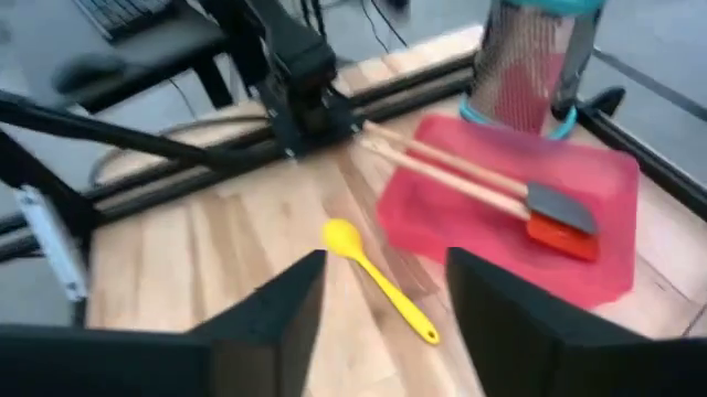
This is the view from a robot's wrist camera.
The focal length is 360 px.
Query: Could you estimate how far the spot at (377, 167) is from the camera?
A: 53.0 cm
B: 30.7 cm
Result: A: 53.0 cm
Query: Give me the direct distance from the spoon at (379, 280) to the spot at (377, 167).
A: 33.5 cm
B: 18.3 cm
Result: B: 18.3 cm
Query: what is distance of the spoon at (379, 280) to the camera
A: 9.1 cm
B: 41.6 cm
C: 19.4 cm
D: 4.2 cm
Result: B: 41.6 cm
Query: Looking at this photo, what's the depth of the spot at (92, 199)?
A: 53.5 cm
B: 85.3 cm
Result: A: 53.5 cm
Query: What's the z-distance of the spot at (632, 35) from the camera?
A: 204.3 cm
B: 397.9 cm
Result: A: 204.3 cm
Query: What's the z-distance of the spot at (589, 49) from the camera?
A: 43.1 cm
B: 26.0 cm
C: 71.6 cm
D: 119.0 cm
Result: A: 43.1 cm
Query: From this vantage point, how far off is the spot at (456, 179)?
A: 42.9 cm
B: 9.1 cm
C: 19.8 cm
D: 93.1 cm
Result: A: 42.9 cm
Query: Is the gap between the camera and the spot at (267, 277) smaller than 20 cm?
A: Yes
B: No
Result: B: No
